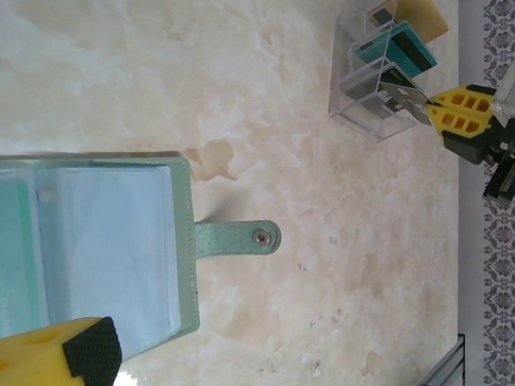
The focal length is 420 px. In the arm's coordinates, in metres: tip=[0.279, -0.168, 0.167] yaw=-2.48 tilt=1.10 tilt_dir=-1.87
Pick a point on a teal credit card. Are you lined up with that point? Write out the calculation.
Teal credit card: pixel (405, 51)
Going straight down, the gripper lands at: (19, 284)
Error right in the picture: about 0.297 m
Error up in the picture: about 0.192 m
Picture right, in the arm's axes = (cos(yaw), sin(yaw)) = (cos(-2.48), sin(-2.48)) = (-0.789, -0.614)
Picture up, in the arm's axes = (-sin(yaw), cos(yaw)) = (0.614, -0.789)
Move = error right * picture right + error up * picture up = 0.297 * (-0.789, -0.614) + 0.192 * (0.614, -0.789) = (-0.116, -0.334) m
New position = tip + move = (0.279, -0.168) + (-0.116, -0.334) = (0.163, -0.502) m
Length of the move = sqrt((-0.116)^2 + (-0.334)^2) = 0.354 m
Lined up (within 0.02 m)? 0.354 >= 0.02, so no
